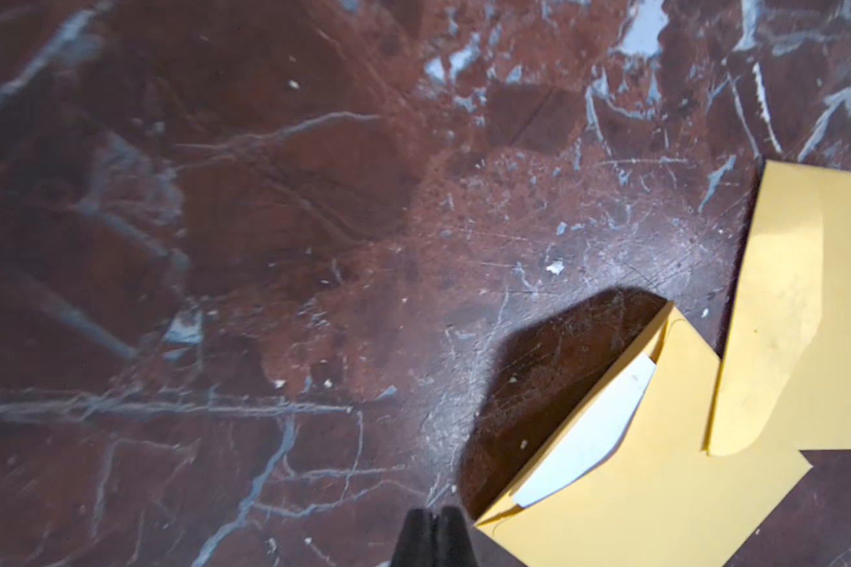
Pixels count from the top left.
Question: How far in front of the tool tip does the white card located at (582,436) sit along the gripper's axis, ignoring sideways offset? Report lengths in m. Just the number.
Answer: 0.063

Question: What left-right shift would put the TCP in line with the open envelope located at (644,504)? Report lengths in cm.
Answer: 8.8 to the right

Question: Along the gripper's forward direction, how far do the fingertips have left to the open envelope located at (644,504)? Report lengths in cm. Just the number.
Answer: 6.2

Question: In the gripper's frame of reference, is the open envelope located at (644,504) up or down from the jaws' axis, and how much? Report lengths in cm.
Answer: 7.3 down

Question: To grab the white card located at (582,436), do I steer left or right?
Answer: right

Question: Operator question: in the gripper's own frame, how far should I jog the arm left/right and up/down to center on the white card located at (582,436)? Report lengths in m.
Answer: 0.057 to the right, then 0.037 down

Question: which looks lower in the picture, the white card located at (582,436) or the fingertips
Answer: the fingertips

